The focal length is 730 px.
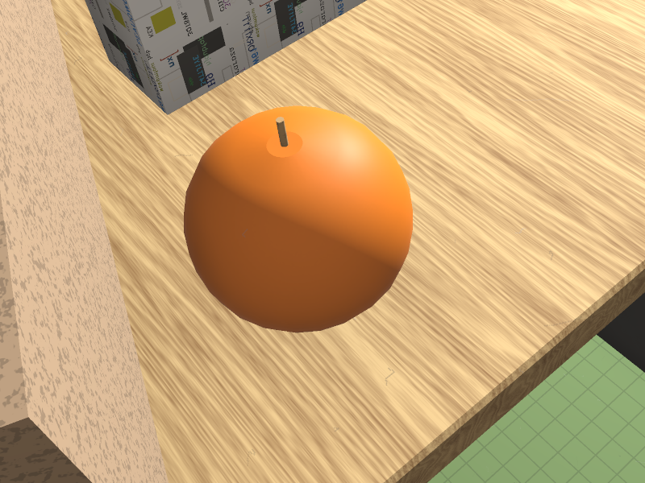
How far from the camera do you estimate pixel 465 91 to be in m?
0.34

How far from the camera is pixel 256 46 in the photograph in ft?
1.18

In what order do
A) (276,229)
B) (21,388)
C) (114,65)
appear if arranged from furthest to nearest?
(114,65) > (276,229) > (21,388)

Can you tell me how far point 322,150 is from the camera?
224 mm

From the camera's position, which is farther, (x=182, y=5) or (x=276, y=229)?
(x=182, y=5)

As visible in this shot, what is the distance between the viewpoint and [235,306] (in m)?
0.24

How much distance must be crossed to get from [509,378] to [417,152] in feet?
0.37

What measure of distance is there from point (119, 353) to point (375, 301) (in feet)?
0.28

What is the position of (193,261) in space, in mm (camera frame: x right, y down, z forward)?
(-43, 7, 241)

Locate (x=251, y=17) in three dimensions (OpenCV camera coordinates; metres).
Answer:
(-0.034, -0.107, 0.347)

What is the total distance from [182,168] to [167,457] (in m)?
0.14

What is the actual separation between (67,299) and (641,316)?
89.2 cm

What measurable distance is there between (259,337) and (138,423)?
0.06 meters

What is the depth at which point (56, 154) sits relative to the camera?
24.9 cm

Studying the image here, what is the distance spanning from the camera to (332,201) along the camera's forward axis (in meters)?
0.22

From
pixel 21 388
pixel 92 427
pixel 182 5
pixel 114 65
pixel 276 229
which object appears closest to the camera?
pixel 21 388

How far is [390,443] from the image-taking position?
239 mm

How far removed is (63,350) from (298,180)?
86mm

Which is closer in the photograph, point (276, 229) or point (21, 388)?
point (21, 388)

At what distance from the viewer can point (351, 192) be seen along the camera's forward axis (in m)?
0.22

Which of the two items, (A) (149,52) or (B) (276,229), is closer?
(B) (276,229)

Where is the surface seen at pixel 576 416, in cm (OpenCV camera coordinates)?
(33.7, 23.3, 96.8)

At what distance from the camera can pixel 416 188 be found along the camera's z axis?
0.31m
